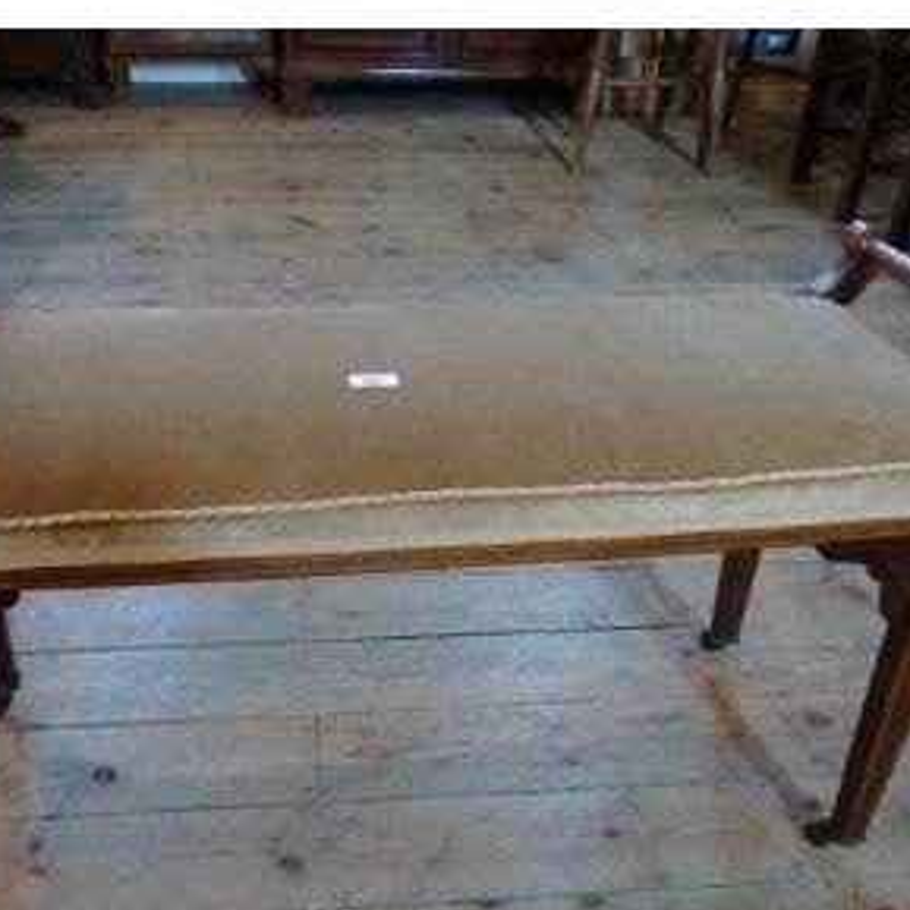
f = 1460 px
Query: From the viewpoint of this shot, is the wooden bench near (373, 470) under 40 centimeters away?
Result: No
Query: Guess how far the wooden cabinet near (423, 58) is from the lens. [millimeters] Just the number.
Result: 3656
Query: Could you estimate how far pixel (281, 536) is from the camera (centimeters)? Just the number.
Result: 107
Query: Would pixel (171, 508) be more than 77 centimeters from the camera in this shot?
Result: Yes
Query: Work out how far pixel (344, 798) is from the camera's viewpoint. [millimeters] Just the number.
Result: 1453
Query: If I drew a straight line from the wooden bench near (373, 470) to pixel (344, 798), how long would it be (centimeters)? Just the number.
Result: 49
